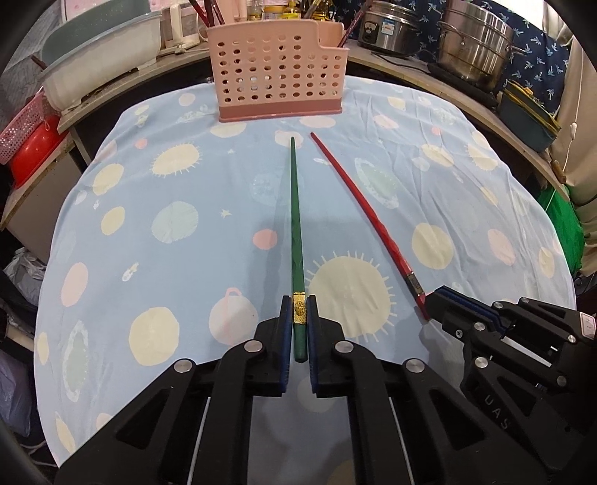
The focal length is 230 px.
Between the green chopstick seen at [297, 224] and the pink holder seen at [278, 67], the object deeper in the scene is the pink holder.
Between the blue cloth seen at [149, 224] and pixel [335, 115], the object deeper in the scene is pixel [335, 115].
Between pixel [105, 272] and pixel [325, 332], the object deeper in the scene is pixel [105, 272].
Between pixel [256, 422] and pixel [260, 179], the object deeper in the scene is pixel [260, 179].
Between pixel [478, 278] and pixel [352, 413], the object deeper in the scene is pixel [478, 278].
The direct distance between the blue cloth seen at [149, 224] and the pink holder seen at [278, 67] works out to two hundred forty-one millimetres.
